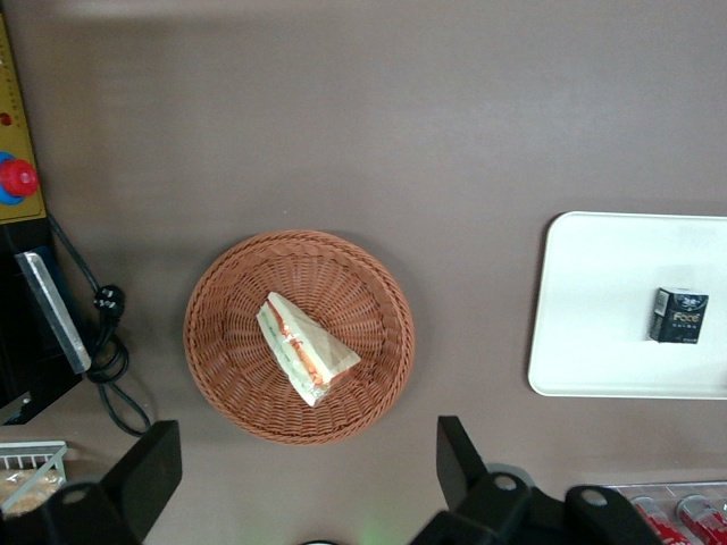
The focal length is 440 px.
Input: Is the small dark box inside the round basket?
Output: No, it's on the white tray.
Input: How far back from the spot at (63,328) is the spot at (272,379) along the optical axis? Report lengths in mm.
Output: Approx. 122 millimetres
Input: Pick the nearer of the sandwich located at (306,350) and the basket located at (227,341).
Output: The sandwich
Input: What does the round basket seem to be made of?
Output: It seems to be made of woven wicker.
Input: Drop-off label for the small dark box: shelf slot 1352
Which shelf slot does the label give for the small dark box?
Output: The label gives shelf slot 1352.
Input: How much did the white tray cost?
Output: I can't tell the white tray's price from the photo.
